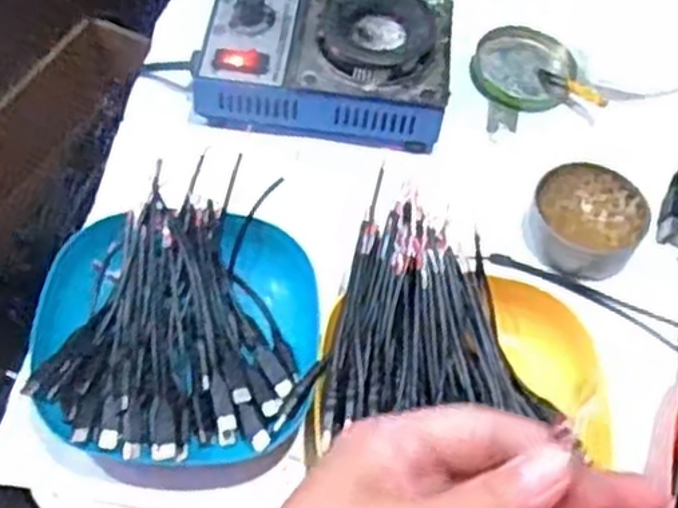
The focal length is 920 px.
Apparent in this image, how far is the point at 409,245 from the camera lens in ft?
1.55

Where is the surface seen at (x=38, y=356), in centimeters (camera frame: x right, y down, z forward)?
(-14.8, 5.0, 44.5)

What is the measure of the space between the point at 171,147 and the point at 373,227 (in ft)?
0.39

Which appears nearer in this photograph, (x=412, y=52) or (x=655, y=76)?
(x=412, y=52)

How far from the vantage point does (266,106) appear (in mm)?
544

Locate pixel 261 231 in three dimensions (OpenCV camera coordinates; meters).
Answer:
(-0.042, -0.012, 0.489)

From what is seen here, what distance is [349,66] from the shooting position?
1.797 feet

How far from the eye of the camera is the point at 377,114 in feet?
1.78

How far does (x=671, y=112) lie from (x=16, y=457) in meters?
0.44

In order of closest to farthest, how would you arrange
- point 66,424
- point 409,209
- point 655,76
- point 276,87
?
1. point 66,424
2. point 409,209
3. point 276,87
4. point 655,76

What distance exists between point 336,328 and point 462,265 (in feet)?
0.24

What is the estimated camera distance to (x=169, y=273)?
47.8cm

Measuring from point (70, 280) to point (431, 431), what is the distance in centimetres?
24.0

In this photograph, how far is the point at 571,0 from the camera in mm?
661

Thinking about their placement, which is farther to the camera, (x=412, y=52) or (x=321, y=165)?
(x=412, y=52)

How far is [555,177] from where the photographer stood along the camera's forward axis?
0.53 m

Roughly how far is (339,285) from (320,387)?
0.191 feet

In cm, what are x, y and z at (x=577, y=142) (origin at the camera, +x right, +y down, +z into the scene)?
(14.8, -7.0, 57.8)

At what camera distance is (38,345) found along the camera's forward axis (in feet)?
1.47

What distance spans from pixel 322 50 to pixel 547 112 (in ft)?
0.50

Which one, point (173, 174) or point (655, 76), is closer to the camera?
point (173, 174)

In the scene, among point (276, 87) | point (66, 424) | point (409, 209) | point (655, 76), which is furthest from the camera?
point (655, 76)

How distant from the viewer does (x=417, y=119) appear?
542mm
